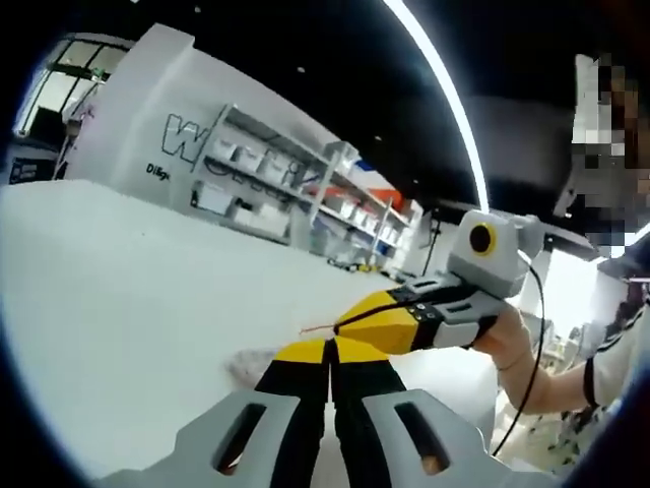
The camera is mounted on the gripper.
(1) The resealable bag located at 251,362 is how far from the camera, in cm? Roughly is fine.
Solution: Maybe 20 cm.
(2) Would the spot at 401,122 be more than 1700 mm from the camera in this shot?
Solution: Yes.
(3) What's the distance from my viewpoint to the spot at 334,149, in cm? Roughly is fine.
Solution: Close to 305 cm.
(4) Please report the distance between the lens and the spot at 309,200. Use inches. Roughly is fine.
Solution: Somewhere near 113 in.
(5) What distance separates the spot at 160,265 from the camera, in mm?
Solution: Roughly 301 mm from the viewpoint.
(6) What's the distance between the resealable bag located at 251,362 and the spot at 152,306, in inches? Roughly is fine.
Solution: 6 in or so.
